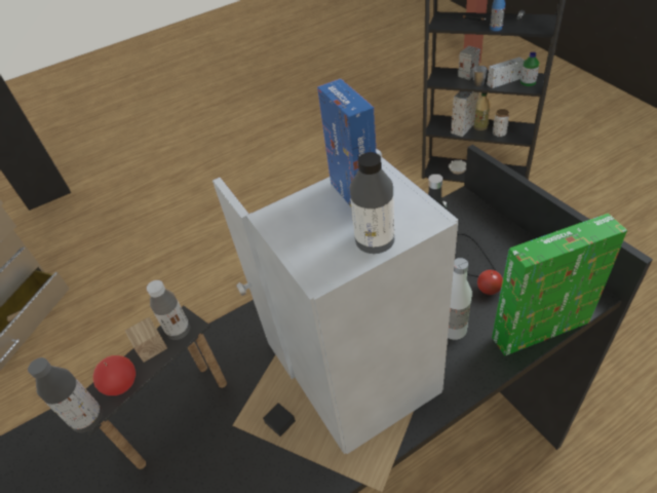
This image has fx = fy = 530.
Q: What's the depth of the block @ column 279, row 419 in this frame? Use cm.
A: 110.7 cm.
Q: Depth estimate for the bottle @ column 66, row 395, please. Use cm.
A: 86.0 cm.
Q: Tell me if the cube @ column 146, row 339 is nearer to the camera than 190 cm.
A: Yes.
Q: Let me know the depth of point column 40, row 349. Use cm.
A: 242.9 cm.
Q: What's the range from the camera to point column 469, row 236? Use cm.
A: 143.8 cm.
